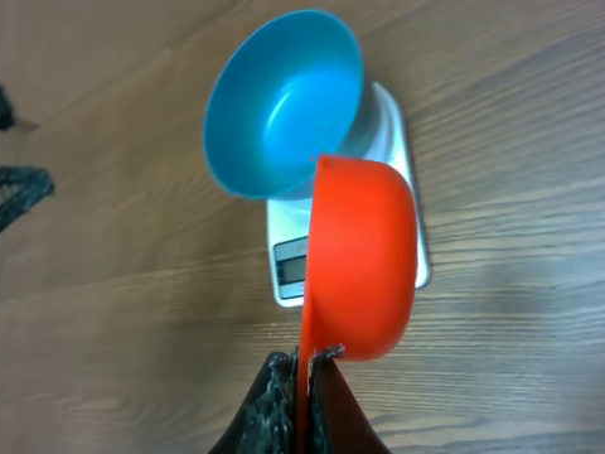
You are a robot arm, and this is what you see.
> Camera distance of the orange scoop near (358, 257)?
9.7 centimeters
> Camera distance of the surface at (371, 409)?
34.2 centimeters
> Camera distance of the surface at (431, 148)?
36.3 centimeters
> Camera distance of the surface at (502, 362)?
29.5 centimeters
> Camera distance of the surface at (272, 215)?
41.9 centimeters
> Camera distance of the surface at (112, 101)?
71.8 centimeters
